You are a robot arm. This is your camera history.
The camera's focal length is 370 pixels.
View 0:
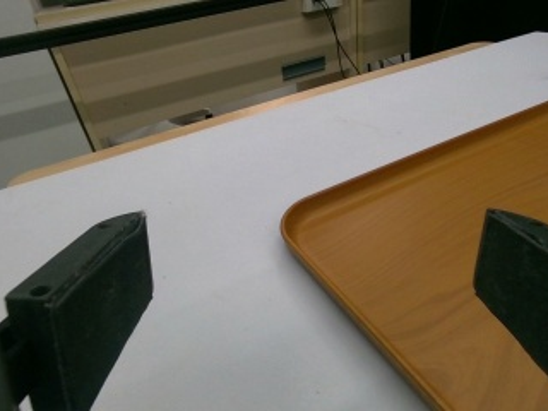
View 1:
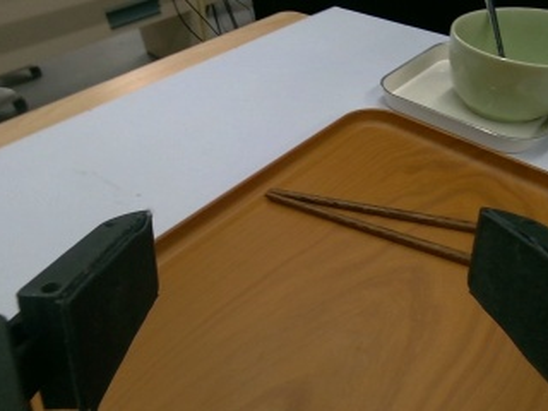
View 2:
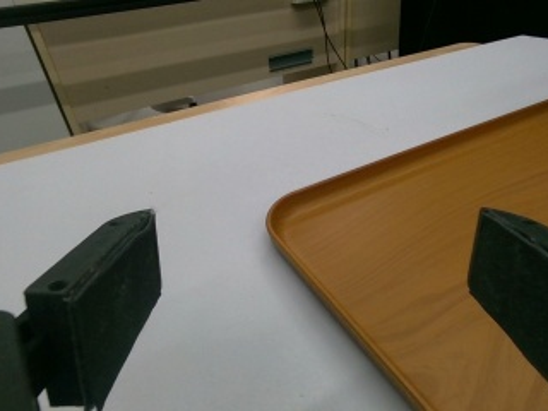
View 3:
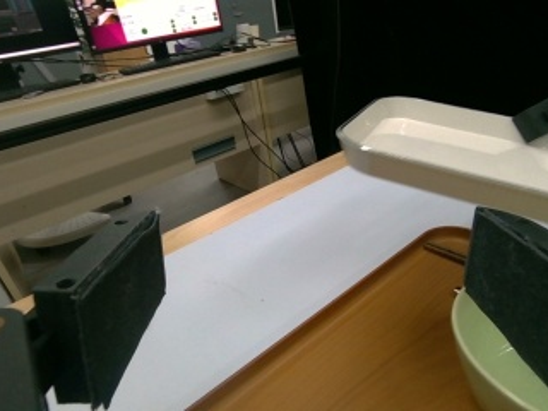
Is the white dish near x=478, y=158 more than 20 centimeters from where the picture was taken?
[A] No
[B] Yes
[B]
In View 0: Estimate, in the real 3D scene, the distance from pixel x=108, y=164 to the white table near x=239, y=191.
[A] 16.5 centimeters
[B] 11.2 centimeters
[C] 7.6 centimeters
[A]
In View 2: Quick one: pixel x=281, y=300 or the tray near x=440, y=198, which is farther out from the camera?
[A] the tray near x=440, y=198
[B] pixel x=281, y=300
[A]
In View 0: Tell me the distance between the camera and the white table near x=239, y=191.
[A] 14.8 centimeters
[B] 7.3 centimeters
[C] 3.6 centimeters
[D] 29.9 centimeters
[D]
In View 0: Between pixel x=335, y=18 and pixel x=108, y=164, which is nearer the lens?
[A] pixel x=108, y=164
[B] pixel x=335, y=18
[A]
